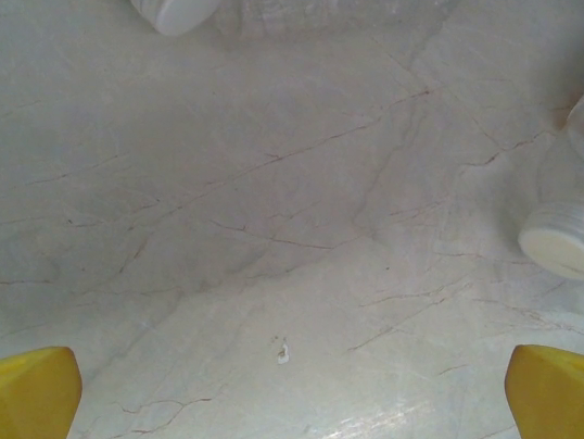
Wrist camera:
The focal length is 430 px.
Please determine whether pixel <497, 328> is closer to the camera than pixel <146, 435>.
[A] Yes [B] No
[B]
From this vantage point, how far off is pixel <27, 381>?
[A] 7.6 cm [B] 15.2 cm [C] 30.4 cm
[A]
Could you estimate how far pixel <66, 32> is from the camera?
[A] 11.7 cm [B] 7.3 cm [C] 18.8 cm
[C]
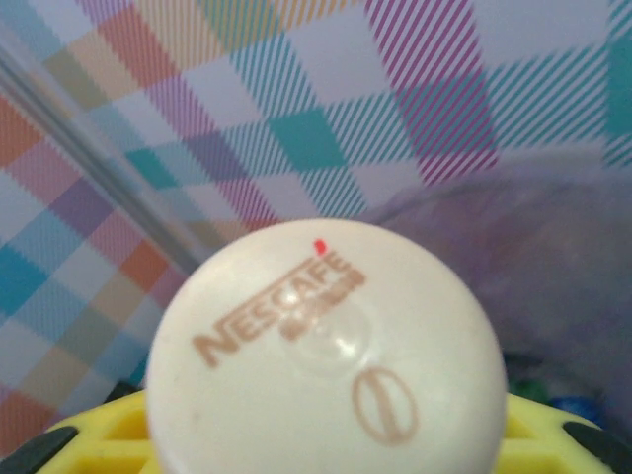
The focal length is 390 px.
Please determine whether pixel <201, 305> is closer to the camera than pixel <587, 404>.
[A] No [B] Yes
[B]
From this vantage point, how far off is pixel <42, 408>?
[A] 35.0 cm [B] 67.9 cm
[B]
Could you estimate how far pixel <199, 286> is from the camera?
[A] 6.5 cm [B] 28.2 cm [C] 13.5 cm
[A]
